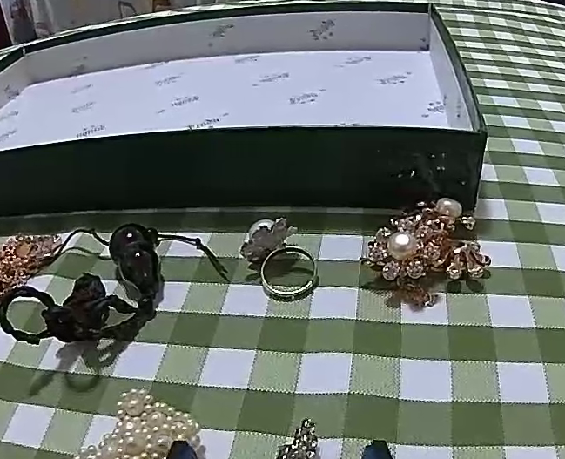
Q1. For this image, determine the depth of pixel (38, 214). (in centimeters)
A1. 23.6 cm

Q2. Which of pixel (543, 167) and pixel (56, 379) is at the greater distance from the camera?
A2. pixel (543, 167)

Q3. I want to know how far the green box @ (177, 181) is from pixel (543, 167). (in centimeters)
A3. 16.3 cm

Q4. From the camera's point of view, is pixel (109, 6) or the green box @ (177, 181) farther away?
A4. pixel (109, 6)

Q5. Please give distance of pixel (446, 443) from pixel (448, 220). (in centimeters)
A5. 8.0 cm

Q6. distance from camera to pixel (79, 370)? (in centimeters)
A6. 15.6 cm

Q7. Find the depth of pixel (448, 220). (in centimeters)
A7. 17.8 cm

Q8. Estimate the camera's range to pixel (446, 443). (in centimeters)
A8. 12.4 cm

